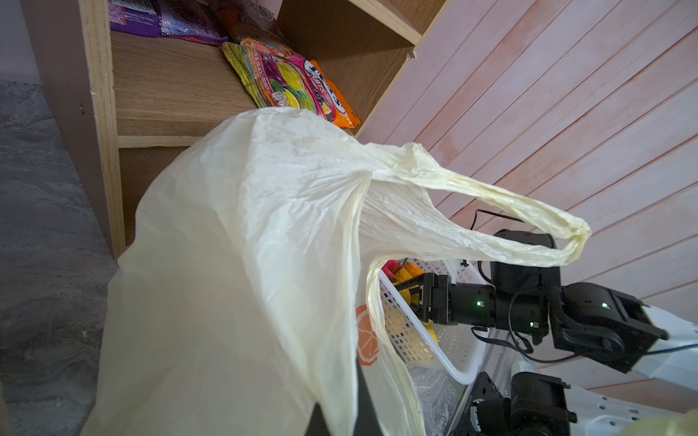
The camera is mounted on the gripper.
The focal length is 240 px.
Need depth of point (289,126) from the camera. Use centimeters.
It's about 13.4 centimeters away.
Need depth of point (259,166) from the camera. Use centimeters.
It's about 10.4 centimeters away.
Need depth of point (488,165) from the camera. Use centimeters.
It's about 65.0 centimeters away.
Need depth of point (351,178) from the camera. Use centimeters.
It's about 12.1 centimeters away.
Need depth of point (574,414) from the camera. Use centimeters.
It's about 33.0 centimeters away.
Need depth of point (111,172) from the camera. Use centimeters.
It's about 19.9 centimeters away.
